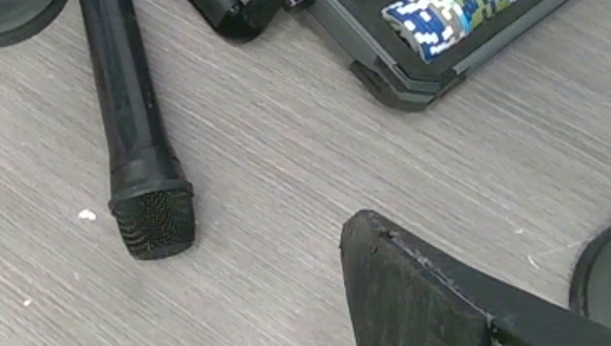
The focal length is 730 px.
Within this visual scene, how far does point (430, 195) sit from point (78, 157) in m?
0.217

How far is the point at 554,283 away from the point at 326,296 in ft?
0.427

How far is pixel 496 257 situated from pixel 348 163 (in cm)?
10.0

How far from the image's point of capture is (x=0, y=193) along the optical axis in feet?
1.411

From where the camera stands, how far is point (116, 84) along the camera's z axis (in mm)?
421

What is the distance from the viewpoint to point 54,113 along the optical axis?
0.448 m

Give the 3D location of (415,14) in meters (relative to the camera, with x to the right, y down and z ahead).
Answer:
(0.058, -0.087, 0.412)

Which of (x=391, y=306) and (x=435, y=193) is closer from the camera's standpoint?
(x=391, y=306)

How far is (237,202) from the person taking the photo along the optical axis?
44.6cm

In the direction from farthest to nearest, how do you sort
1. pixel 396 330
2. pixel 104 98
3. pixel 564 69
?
pixel 564 69 > pixel 104 98 > pixel 396 330

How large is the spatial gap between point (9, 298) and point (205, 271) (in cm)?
11.9

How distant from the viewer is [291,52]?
476mm

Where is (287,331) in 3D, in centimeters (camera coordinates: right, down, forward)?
(-1.2, 9.1, 43.0)

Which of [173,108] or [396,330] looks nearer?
[396,330]

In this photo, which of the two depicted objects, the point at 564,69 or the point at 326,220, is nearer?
the point at 326,220

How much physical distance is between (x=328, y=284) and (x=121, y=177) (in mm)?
136

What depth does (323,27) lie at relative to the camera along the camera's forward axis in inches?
17.73

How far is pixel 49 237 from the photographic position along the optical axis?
0.427 meters

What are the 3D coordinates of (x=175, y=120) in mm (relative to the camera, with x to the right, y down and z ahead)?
(-83, -34, 456)

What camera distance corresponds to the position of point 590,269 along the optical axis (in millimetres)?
444

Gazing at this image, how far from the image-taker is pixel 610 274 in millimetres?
442

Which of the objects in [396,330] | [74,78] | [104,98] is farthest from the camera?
[74,78]

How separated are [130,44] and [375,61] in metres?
0.146
